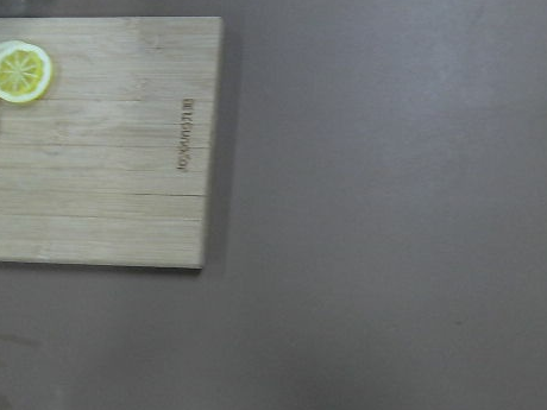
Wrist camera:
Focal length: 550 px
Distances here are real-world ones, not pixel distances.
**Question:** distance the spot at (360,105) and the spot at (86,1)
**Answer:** I'd say 29.6 centimetres.

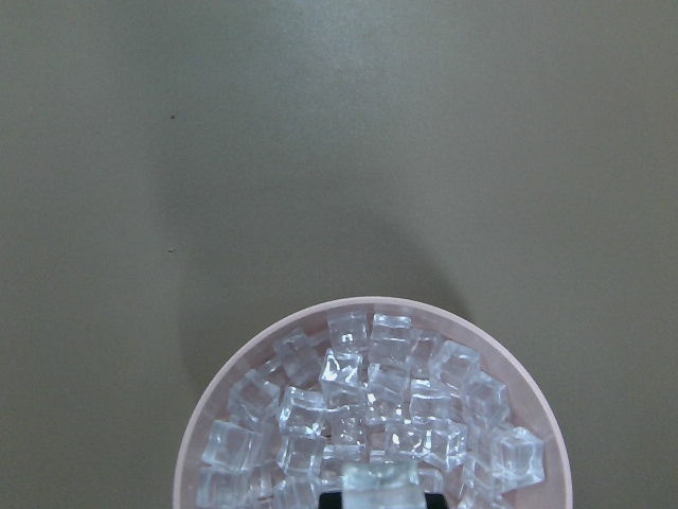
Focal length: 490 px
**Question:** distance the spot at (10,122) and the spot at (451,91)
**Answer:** I'd say 31.9 centimetres.

